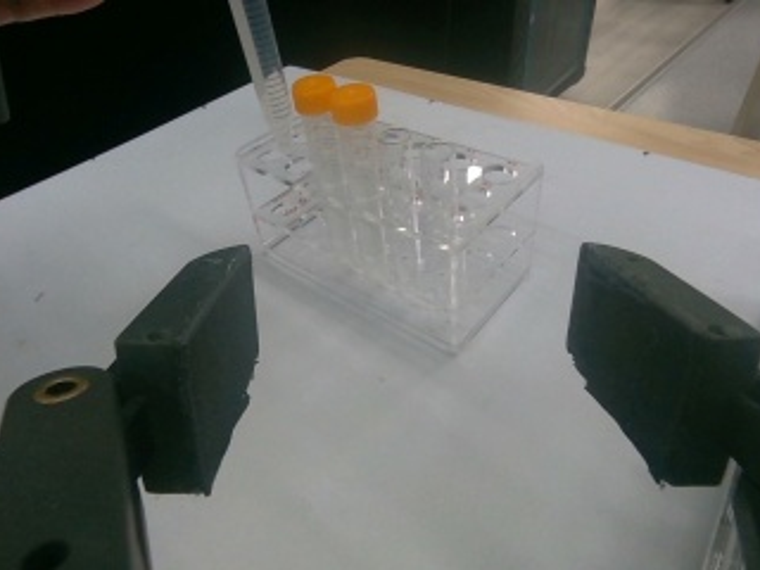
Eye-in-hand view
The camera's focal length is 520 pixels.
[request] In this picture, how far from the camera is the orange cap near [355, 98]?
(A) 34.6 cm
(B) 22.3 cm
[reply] (B) 22.3 cm
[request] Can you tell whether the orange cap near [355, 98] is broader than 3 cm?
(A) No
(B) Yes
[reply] (A) No
